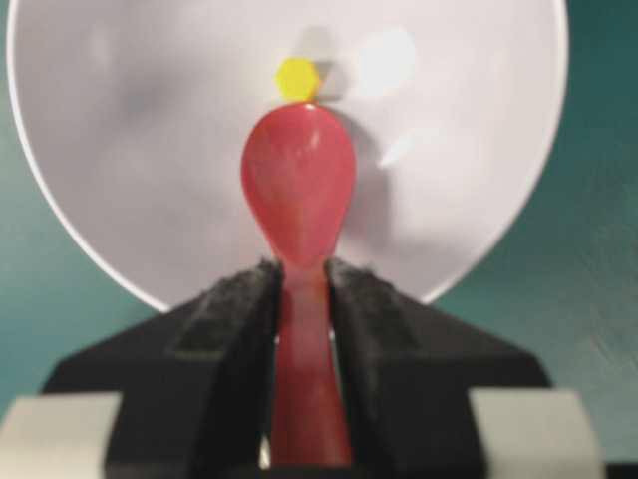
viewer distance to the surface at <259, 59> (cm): 23
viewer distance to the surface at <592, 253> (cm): 24
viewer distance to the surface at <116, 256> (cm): 19
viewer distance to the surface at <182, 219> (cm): 22
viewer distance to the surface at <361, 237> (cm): 21
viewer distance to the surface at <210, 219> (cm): 22
